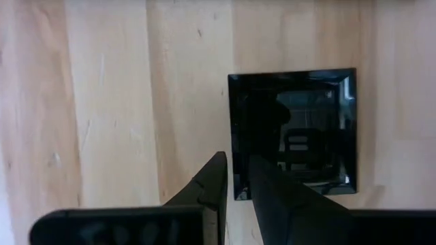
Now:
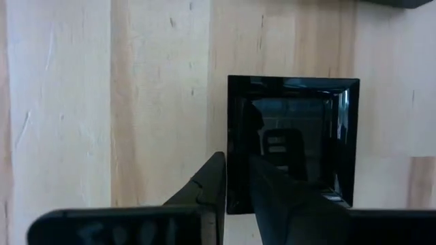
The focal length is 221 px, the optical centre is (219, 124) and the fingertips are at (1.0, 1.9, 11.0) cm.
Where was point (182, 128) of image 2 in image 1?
[214, 126]
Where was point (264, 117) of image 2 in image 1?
[291, 110]
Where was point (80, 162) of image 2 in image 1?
[132, 161]
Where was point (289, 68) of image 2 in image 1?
[311, 61]
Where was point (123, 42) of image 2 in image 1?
[159, 55]
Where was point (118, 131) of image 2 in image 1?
[160, 132]
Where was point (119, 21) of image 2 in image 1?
[154, 37]
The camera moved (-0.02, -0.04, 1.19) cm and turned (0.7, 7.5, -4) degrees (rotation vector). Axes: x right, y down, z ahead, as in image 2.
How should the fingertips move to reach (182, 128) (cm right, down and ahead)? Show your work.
In image 1: (214, 126)
Lens distortion: small
Without the rotation = (214, 126) rotated by (-0.7, -7.5, 4) degrees = (185, 127)
Shift in x = 185 - 182 = 3 px, too small to triangulate
Depth ≈ 10.9 cm
Right of the camera = (x - centre x) * depth / focal length = (182 - 219) * 10.9 / 221 = -1.8 cm
Down from the camera = (y - centre y) * depth / focal length = (128 - 124) * 10.9 / 221 = 0.2 cm
From the fingertips = (right, down, depth) - fingertips = (-1.8, 0.2, 10.9) - (1.0, 1.9, 11.0) = (-2.8, -1.7, -0.1) cm
Is that point where the fingertips would close? maybe
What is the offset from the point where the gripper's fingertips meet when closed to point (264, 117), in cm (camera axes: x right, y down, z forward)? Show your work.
In image 1: (291, 110)
Lens distortion: small
Without the rotation = (291, 110) rotated by (-0.7, -7.5, 4) degrees = (261, 117)
Shift in x = 261 - 264 = -3 px, too small to triangulate
Depth ≈ 10.3 cm
Right of the camera = (x - centre x) * depth / focal length = (264 - 219) * 10.3 / 221 = 2.1 cm
Down from the camera = (y - centre y) * depth / focal length = (117 - 124) * 10.3 / 221 = -0.3 cm
From the fingertips = (right, down, depth) - fingertips = (2.1, -0.3, 10.3) - (1.0, 1.9, 11.0) = (1.1, -2.2, -0.7) cm
Is that point where the fingertips would close? no
